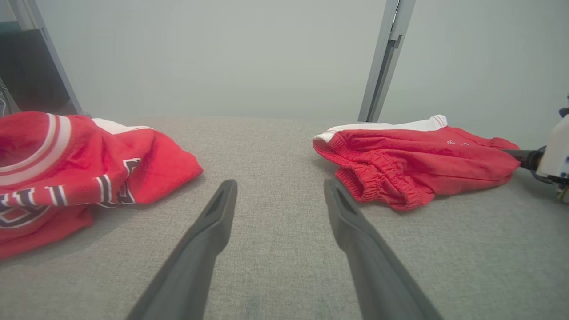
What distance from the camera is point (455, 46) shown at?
0.58 metres

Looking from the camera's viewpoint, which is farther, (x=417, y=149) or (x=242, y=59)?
(x=242, y=59)

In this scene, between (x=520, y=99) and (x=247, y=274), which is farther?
(x=520, y=99)

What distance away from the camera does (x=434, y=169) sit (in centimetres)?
21.8

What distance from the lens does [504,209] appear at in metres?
0.23

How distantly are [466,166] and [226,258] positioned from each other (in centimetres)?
25.5

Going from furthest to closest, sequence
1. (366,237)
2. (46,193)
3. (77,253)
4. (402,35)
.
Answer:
1. (402,35)
2. (77,253)
3. (46,193)
4. (366,237)

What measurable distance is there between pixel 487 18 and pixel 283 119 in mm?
631

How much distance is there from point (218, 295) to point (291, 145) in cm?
21.5

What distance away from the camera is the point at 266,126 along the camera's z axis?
384 mm

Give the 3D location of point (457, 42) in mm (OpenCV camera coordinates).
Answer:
(475, -351, 578)

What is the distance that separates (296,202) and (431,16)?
658mm

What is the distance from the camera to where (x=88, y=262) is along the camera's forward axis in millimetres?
169

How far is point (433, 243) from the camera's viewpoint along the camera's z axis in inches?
7.58

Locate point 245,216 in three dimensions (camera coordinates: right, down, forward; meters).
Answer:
(-0.039, 0.045, 0.209)

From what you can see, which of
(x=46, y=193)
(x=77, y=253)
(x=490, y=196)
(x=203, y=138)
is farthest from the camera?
(x=203, y=138)

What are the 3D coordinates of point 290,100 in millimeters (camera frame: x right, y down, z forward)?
(17, -218, 687)

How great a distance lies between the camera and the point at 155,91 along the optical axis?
2.227 feet

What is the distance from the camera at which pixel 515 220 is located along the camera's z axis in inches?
8.55

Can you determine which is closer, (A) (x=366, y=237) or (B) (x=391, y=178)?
(A) (x=366, y=237)

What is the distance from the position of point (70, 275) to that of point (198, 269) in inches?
7.22

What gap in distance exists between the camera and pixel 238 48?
60.4cm

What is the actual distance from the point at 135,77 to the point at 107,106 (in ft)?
0.54
